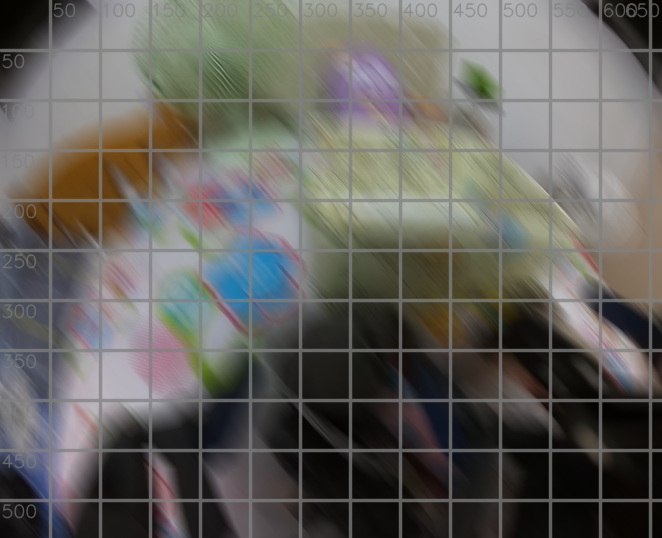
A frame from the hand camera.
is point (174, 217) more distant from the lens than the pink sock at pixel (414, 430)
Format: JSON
{"result": true}

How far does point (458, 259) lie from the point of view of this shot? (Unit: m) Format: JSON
{"result_m": 0.127}

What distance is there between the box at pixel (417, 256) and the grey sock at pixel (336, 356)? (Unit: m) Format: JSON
{"result_m": 0.063}

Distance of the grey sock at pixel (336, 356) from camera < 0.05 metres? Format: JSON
{"result": false}

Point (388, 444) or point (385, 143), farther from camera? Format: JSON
{"result": "point (385, 143)"}

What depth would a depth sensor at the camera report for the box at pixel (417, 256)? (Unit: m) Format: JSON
{"result_m": 0.123}

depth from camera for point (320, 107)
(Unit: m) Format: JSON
{"result_m": 0.448}

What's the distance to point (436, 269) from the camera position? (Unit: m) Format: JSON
{"result_m": 0.133}

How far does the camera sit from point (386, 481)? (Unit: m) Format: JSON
{"result_m": 0.103}

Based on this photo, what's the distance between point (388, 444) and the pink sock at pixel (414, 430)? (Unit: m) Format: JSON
{"result_m": 0.025}

